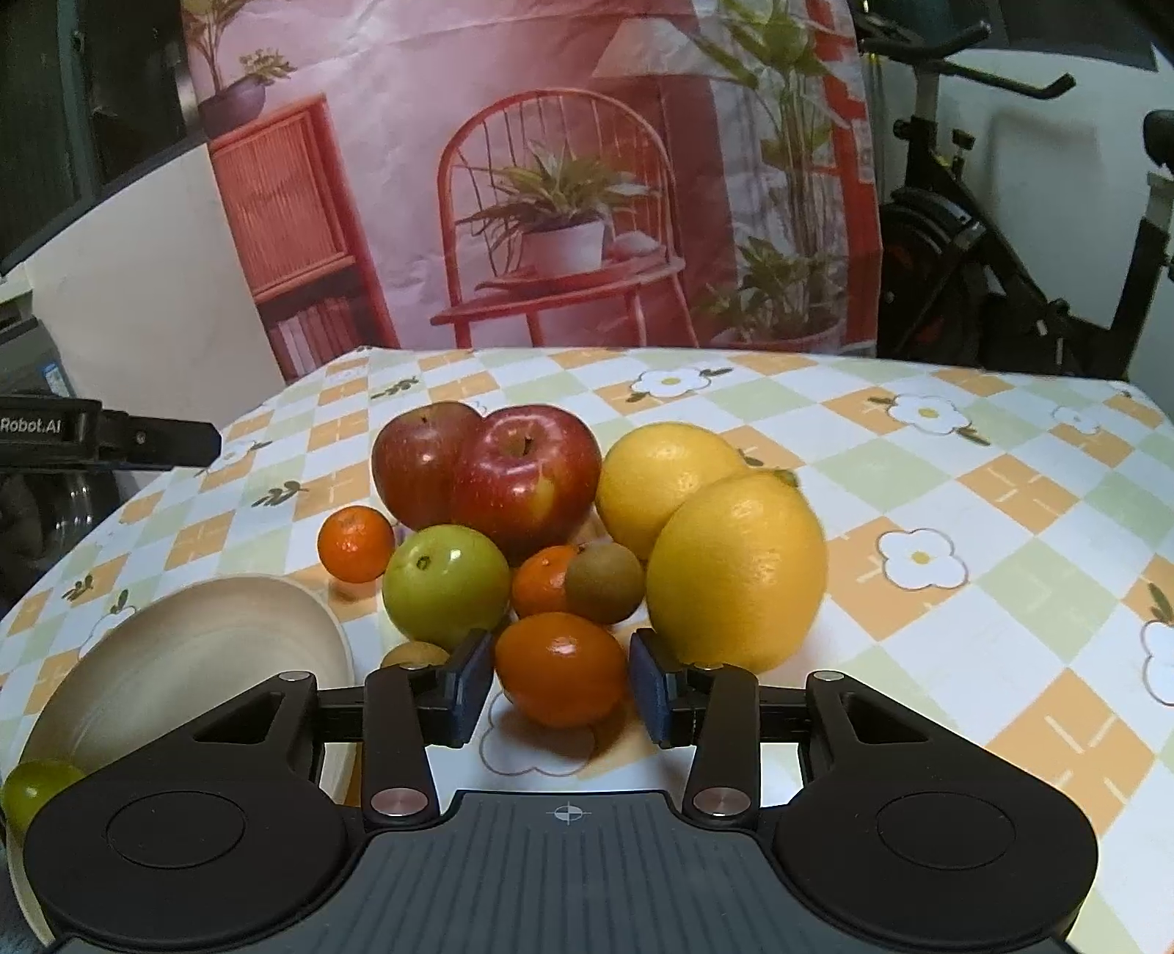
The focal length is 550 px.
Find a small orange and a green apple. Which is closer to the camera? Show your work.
Small orange: pixel (356, 538), depth ~ 23.5 cm
Green apple: pixel (446, 584), depth ~ 18.0 cm
Compare the depths: 18.0 < 23.5
Closer to the camera: green apple
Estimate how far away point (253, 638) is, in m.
0.210
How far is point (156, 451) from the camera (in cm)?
15.9
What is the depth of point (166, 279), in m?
0.872
